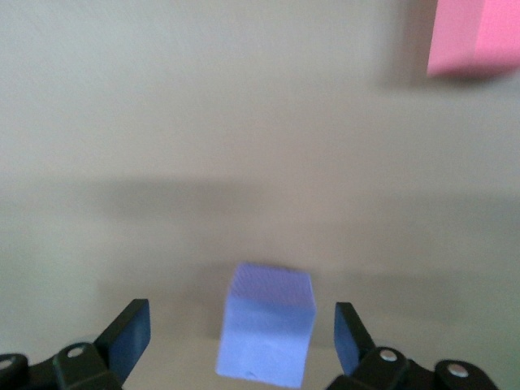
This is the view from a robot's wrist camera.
Can you tell which is nearer the fingertips, the pink block at pixel (475,40) or the light blue block at pixel (270,314)?
Options: the light blue block | the pink block
the light blue block
